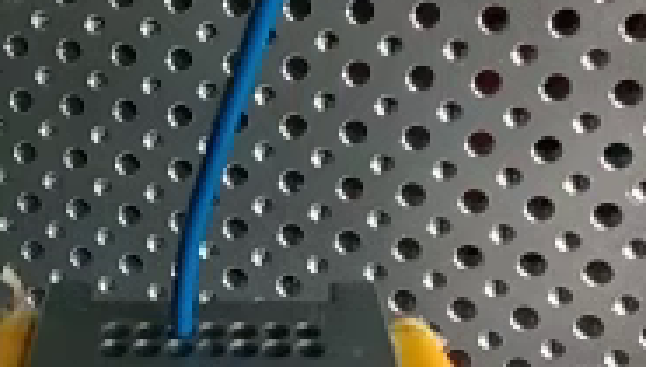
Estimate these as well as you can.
What's the distance from my viewpoint to pixel x=134, y=40 in cm? Number only. 35.2
what depth is pixel x=508, y=298 at
Answer in cm. Number only. 36.3
How far is pixel x=57, y=8 from where the picture was taken in cm? Number only. 35.3
Compute the depth of pixel x=113, y=96 in camera coordinates. Answer in cm. Number only. 36.1
